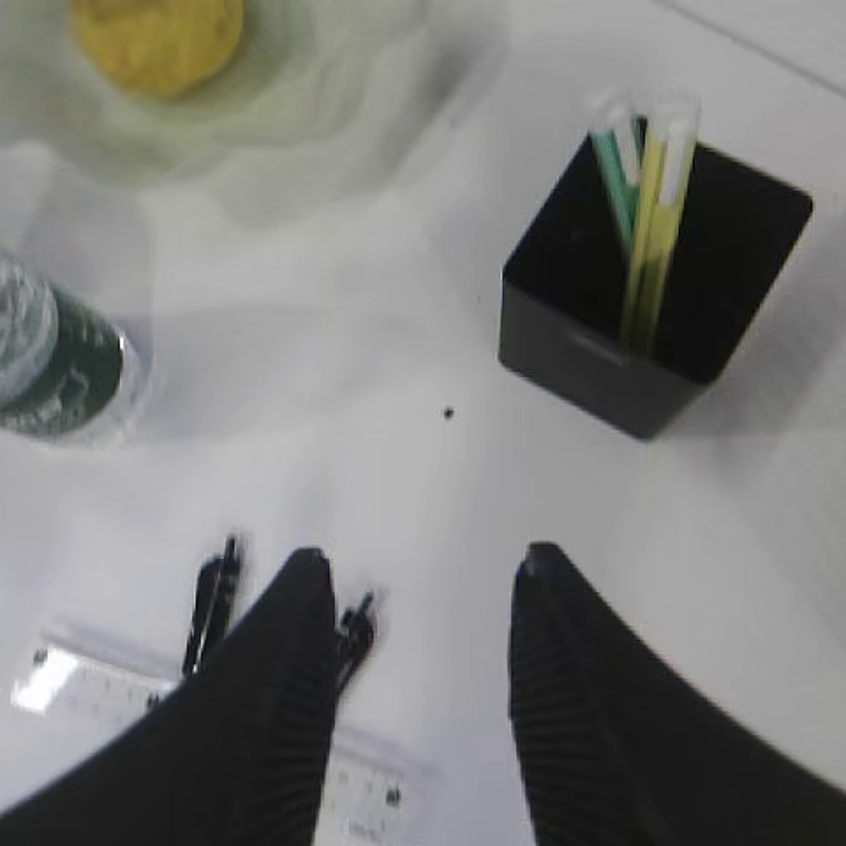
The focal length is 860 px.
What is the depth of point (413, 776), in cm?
33.3
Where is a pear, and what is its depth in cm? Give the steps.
Position in the image: (157, 39)
Endpoints: (83, 49), (235, 49)
Apparent span = 235 − 83 = 152 px
Actual span ≈ 6.5 cm
Depth = focal length × actual span / apparent span = 860 × 6.5 / 152 = 36.8 cm
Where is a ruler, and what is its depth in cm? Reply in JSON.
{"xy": [78, 679], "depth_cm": 35.4}
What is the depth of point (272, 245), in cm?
39.6
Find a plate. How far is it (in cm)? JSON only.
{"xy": [333, 106], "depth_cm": 41.0}
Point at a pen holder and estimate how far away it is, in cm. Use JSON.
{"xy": [587, 353], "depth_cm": 28.8}
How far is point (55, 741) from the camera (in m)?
0.349
